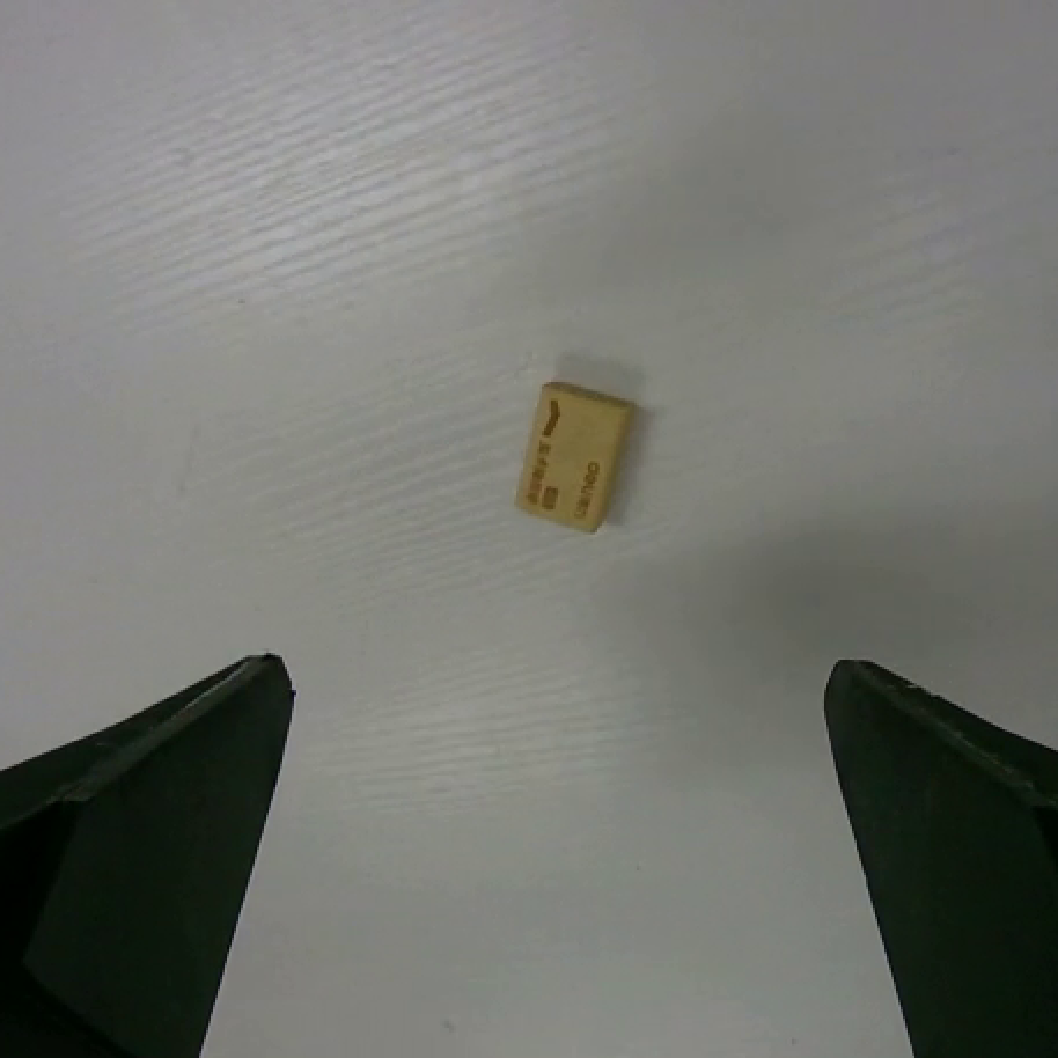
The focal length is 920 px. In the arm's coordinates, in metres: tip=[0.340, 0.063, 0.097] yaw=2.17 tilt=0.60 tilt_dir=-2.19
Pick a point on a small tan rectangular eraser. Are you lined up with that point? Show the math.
Small tan rectangular eraser: pixel (577, 438)
Spot straight below the gripper: (640, 532)
Error right in the image ≈ -0.014 m
Error up in the image ≈ 0.025 m
Image right, in the arm's axes = (cos(yaw), sin(yaw)) = (cos(2.17), sin(2.17)) = (-0.564, 0.826)
Image up, in the arm's axes = (-sin(yaw), cos(yaw)) = (-0.826, -0.564)
Move = error right * image right + error up * image up = -0.014 * (-0.564, 0.826) + 0.025 * (-0.826, -0.564) = (-0.013, -0.026) m
Target = tip + move = (0.340, 0.063) + (-0.013, -0.026) = (0.327, 0.037) m
Distance to move = sqrt((-0.013)^2 + (-0.026)^2) = 0.029 m
Lined up (within 0.02 m)? 0.029 >= 0.02, so no
